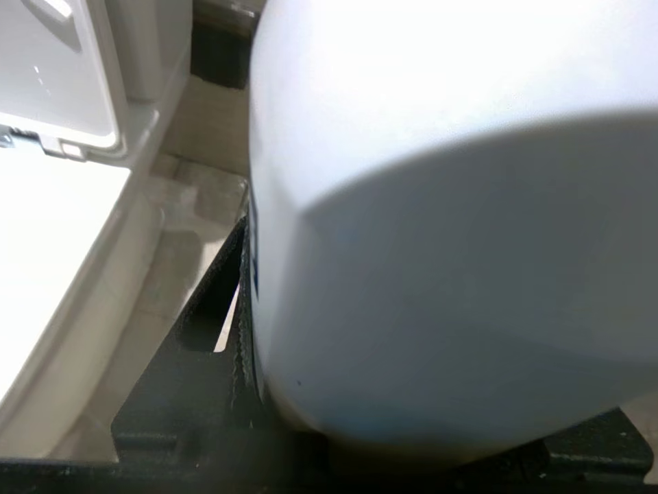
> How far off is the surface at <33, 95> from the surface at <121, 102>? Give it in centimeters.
Close to 7.9 cm.
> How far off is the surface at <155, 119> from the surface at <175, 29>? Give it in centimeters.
Close to 11.3 cm.
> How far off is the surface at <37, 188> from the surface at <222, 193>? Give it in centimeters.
Close to 55.3 cm.
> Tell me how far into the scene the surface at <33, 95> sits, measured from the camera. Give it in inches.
Roughly 16.1 in from the viewpoint.
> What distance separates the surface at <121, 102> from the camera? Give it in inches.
Maybe 17.0 in.
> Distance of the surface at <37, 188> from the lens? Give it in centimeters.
45.6 cm or so.
